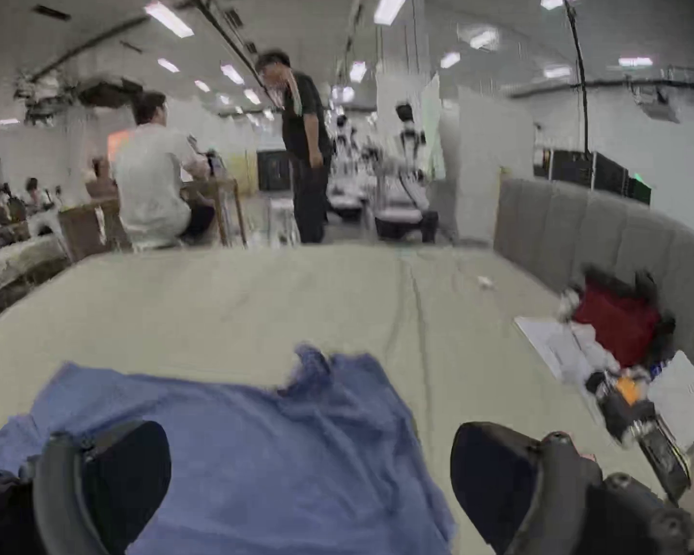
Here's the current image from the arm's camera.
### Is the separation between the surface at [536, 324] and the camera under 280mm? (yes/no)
no

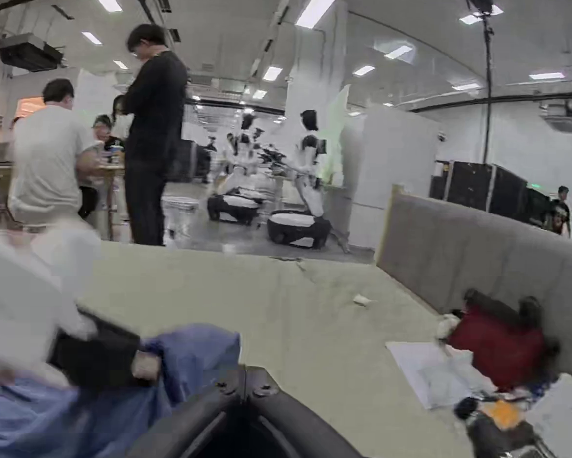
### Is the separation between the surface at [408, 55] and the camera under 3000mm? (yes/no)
no

